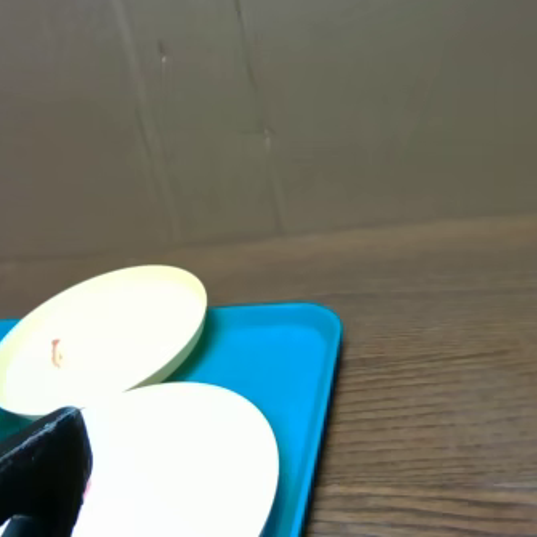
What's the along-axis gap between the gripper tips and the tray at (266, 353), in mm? 282 millimeters.
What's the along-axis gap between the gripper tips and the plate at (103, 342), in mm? 315 millimeters.
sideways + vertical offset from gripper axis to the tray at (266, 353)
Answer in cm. It's 5.8 centimeters left and 18.7 centimeters down in the gripper's frame.
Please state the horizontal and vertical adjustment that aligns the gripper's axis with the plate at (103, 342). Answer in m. Shift 0.211 meters left and 0.201 meters down.
